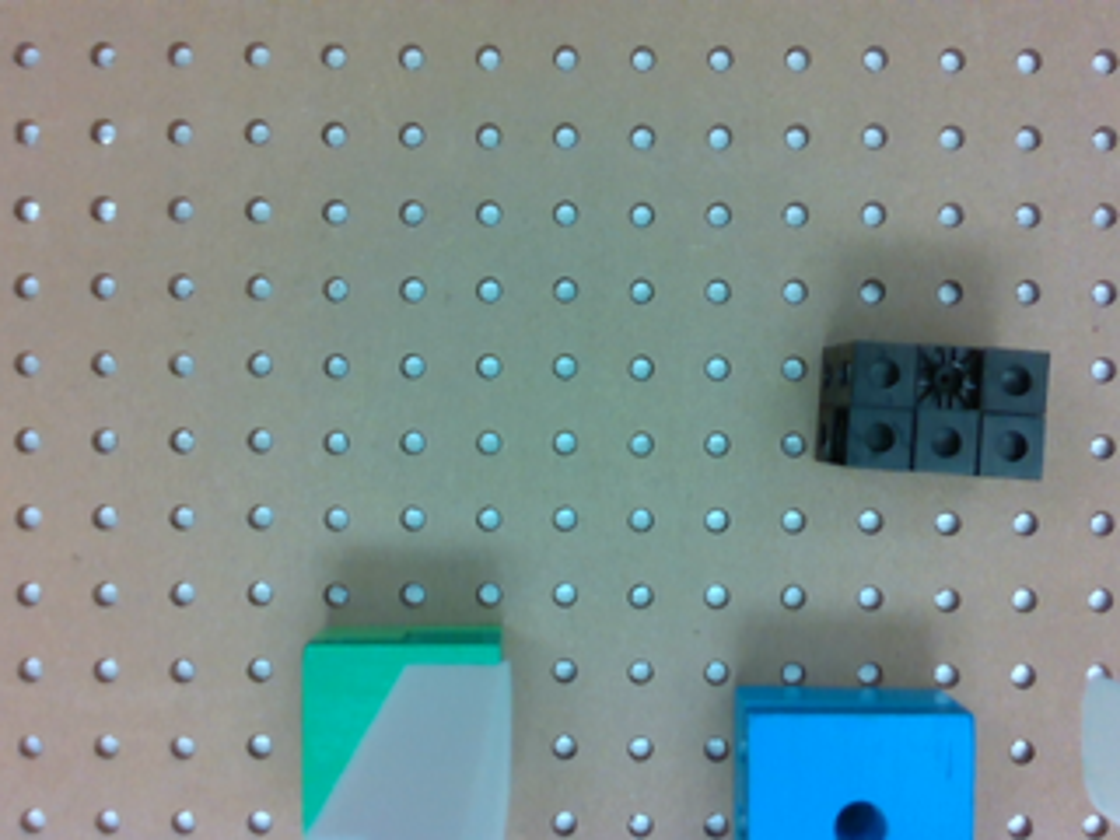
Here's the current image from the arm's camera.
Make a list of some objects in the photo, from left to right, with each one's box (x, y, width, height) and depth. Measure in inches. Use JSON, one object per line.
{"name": "green block", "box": [301, 626, 199, 207], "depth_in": 13.0}
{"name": "blue block", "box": [735, 686, 241, 154], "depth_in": 13.0}
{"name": "black cube block", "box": [822, 343, 95, 67], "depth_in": 12.7}
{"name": "black cube block", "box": [840, 406, 74, 63], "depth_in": 12.7}
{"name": "black cube block", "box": [914, 410, 66, 66], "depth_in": 12.6}
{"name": "black cube block", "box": [917, 346, 67, 67], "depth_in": 12.8}
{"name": "black cube block", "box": [980, 413, 66, 67], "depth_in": 12.7}
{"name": "black cube block", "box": [980, 350, 70, 66], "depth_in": 12.7}

